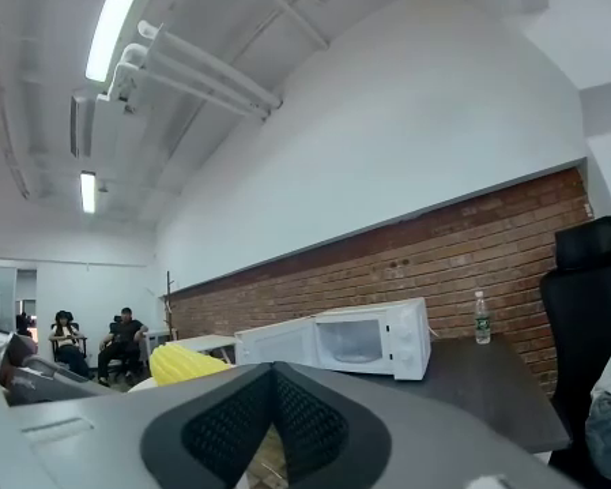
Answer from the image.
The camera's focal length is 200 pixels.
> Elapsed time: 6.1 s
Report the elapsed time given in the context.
The elapsed time is 6.1 s.
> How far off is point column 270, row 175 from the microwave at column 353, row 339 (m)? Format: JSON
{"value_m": 1.38}
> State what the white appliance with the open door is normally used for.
It is normally used for heating or cooking food.
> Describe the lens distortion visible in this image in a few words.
Wide-angle, with curved, fisheye-like distortion.
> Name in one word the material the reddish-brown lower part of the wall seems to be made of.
Brick
